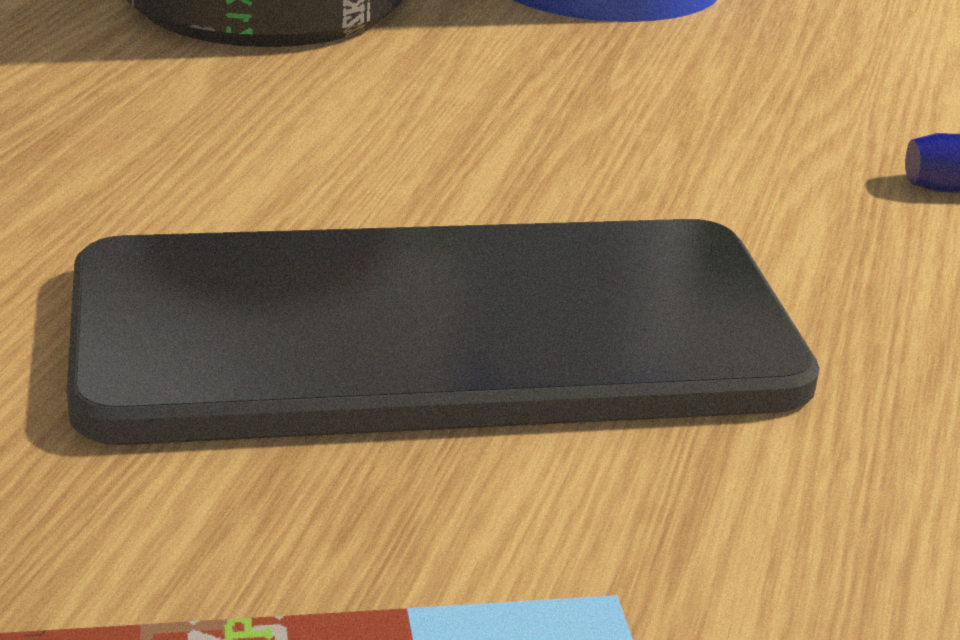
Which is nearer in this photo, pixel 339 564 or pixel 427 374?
pixel 339 564

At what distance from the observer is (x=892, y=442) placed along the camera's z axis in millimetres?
333

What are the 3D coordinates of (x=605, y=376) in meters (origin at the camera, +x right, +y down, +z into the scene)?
(0.024, 0.011, 0.333)

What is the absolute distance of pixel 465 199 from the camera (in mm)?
413

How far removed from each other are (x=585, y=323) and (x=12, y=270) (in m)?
0.12

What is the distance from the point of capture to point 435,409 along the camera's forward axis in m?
0.32

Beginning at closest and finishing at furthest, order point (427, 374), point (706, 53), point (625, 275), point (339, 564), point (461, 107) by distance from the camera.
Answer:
point (339, 564)
point (427, 374)
point (625, 275)
point (461, 107)
point (706, 53)

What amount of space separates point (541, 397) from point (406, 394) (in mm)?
25

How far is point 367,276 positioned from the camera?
0.36 m

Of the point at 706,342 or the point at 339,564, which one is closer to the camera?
the point at 339,564

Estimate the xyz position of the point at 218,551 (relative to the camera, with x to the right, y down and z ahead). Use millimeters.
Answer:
(-44, 39, 293)

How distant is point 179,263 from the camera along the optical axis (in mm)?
361

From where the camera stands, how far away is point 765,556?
301 mm

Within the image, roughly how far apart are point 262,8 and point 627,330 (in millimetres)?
178

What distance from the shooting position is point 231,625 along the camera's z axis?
25.3cm

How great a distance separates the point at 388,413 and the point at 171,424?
0.04 m

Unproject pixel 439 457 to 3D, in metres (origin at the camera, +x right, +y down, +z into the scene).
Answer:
(-0.007, 0.025, 0.321)

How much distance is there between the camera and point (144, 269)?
1.176ft

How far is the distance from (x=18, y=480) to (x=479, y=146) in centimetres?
17.0

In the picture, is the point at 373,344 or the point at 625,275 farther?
the point at 625,275

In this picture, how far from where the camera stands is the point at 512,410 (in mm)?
327

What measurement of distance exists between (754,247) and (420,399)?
0.11 metres

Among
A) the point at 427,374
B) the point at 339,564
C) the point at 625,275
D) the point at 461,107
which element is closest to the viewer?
the point at 339,564
